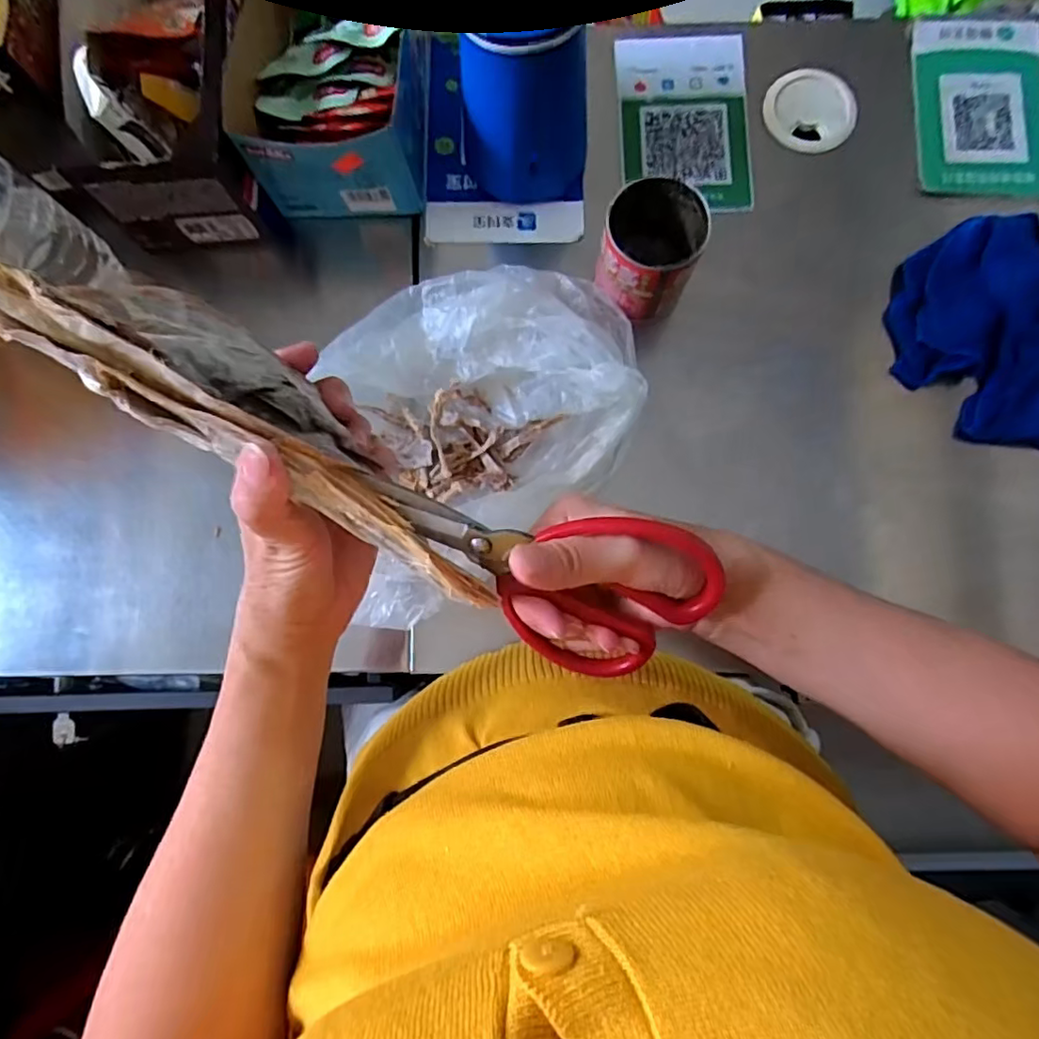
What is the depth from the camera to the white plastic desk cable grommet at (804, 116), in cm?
45.9
